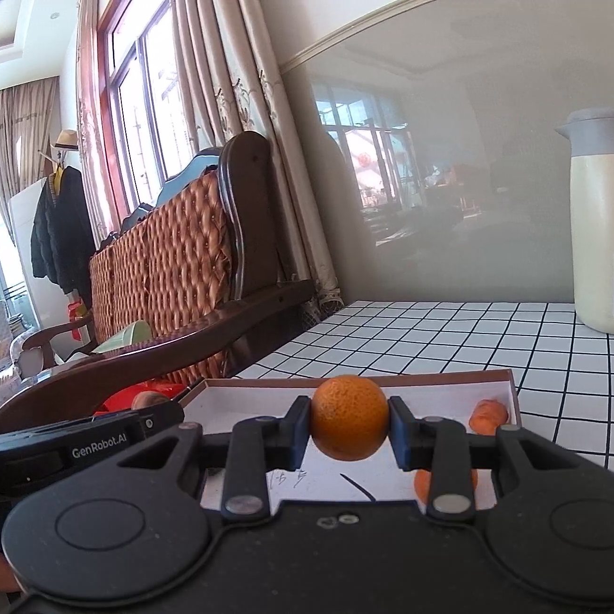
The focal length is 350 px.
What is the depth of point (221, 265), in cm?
65.7
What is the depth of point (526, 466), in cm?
6.5
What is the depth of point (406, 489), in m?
0.24
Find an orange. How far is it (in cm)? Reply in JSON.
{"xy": [350, 416], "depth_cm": 12.1}
